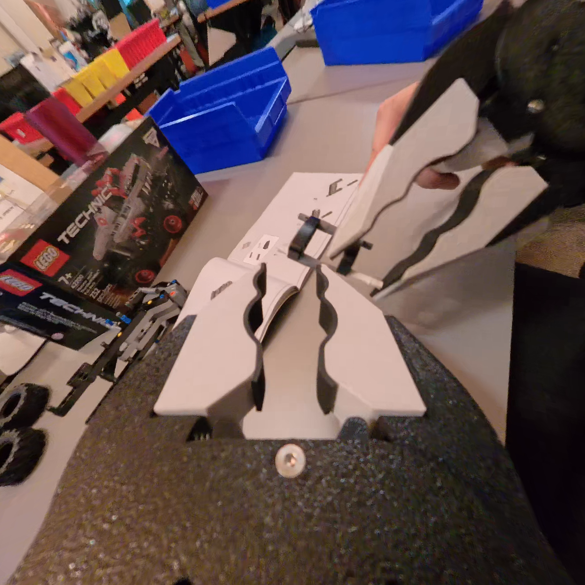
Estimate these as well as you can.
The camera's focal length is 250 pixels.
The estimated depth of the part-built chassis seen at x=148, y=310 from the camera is 29.3 cm.
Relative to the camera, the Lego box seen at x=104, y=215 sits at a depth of 31.4 cm.
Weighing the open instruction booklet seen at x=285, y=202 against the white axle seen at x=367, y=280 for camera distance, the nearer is the white axle.
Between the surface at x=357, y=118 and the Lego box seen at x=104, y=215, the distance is 42.8 cm.
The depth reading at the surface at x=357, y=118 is 43.2 cm.
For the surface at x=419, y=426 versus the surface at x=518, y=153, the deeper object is the surface at x=518, y=153.
